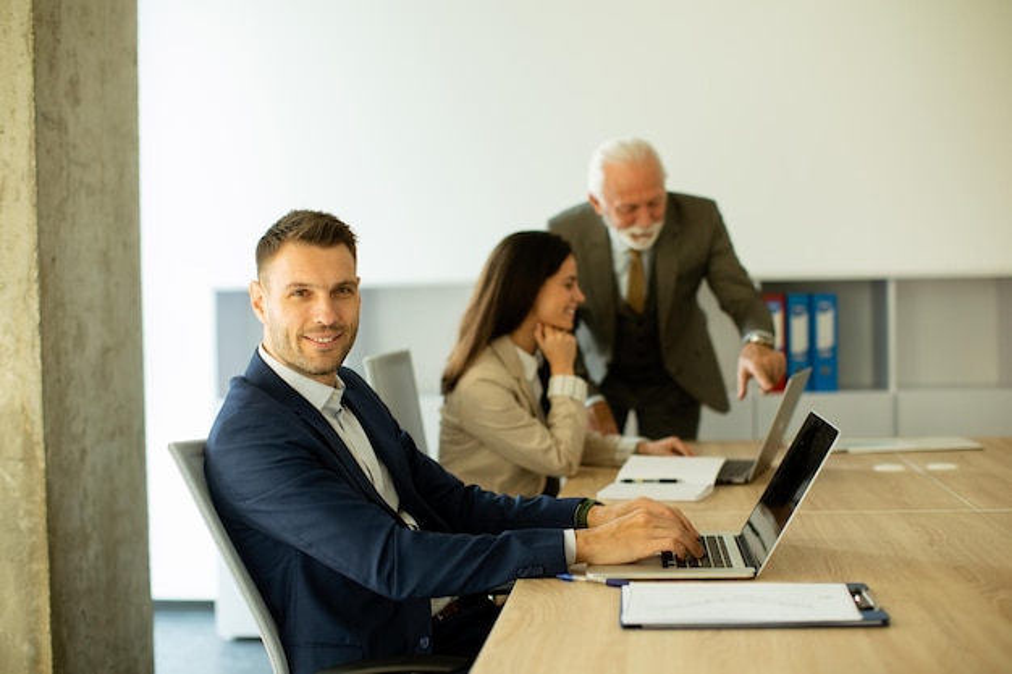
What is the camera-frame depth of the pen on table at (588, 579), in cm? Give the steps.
Opposite edges: (556, 576), (628, 583)
Physical span across the line of sight ≈ 10.7 cm
Span in pixels = sqrt((628 - 556)^2 + (583 - 576)^2) = 72 px
Focal length ≈ 1280 px
Depth = focal length * physical span / span in pixels = 1280 * 10.7 / 72 = 190.2 cm
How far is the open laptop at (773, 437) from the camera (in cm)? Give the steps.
Opposite edges: (811, 369), (721, 484)
Physical span across the line of sight ≈ 34.5 cm
Span in pixels = sqrt((811 - 721)^2 + (484 - 369)^2) = 146 px
Depth = focal length * physical span / span in pixels = 1280 * 34.5 / 146 = 302.5 cm
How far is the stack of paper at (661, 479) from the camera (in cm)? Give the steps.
Opposite edges: (597, 492), (713, 490)
Physical span across the line of sight ≈ 26.3 cm
Span in pixels = sqrt((713 - 597)^2 + (492 - 490)^2) = 116 px
Depth = focal length * physical span / span in pixels = 1280 * 26.3 / 116 = 290.2 cm
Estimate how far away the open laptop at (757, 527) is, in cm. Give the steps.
Opposite edges: (592, 578), (824, 418)
Physical span across the line of sight ≈ 44.4 cm
Span in pixels = sqrt((824 - 592)^2 + (578 - 418)^2) = 282 px
Depth = focal length * physical span / span in pixels = 1280 * 44.4 / 282 = 201.5 cm
